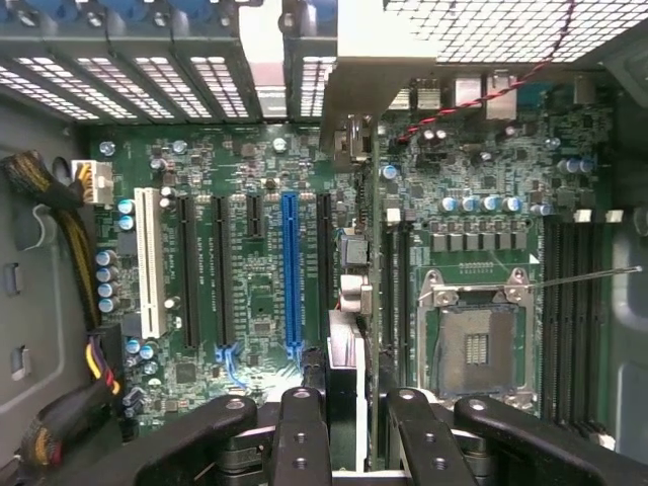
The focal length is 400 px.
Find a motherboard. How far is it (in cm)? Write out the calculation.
Pixel: (233, 228)
Endpoints: (97, 279), (557, 257)
Size in pixels = sqrt((557 - 97)^2 + (279 - 257)^2) = 461 px
Actual size: about 27.9 cm
Depth = focal length * actual size / size in pixels = 400 * 27.9 / 461 = 24.2 cm
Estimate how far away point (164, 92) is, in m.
0.178
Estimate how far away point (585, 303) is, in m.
0.254
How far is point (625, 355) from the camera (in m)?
0.250
